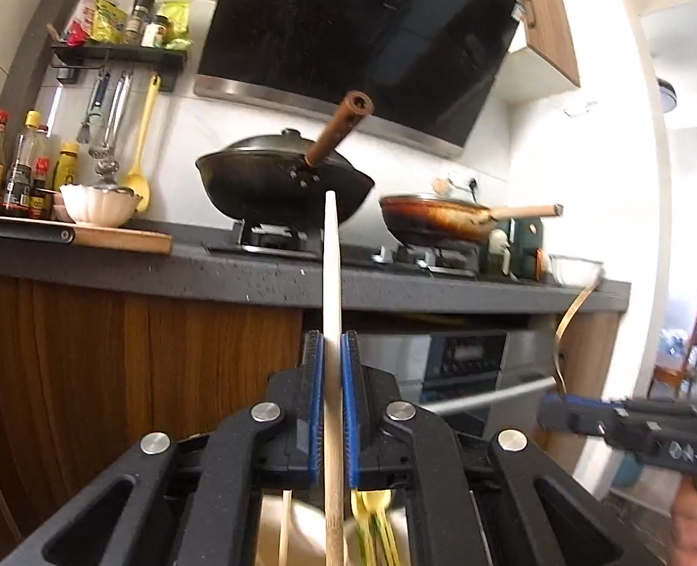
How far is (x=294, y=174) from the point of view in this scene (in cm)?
54.4

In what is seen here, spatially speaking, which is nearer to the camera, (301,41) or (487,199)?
(301,41)

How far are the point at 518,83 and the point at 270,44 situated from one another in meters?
0.95

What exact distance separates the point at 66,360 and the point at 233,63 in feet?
2.64

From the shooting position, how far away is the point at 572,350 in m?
0.76

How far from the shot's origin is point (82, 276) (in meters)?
0.29

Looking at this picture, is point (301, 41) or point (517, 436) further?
point (301, 41)

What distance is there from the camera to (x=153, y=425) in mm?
370

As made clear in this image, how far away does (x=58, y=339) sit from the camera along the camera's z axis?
0.31 metres

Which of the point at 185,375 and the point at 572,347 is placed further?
the point at 572,347

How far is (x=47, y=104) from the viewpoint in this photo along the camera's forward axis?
0.62 meters

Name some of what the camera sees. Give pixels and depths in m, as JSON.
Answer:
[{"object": "pale wooden chopstick", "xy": [332, 284], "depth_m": 0.140}, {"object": "cream ceramic two-pot utensil holder", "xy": [294, 562], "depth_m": 0.175}]

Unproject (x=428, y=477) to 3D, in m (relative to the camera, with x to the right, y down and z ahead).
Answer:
(0.016, 0.039, 0.062)

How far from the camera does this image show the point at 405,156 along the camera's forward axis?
3.729 ft

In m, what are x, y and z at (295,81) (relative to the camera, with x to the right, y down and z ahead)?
(-0.139, -0.546, 0.844)

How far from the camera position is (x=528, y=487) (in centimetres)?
5.6

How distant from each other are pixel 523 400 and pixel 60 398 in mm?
835

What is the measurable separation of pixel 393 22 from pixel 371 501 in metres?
1.05
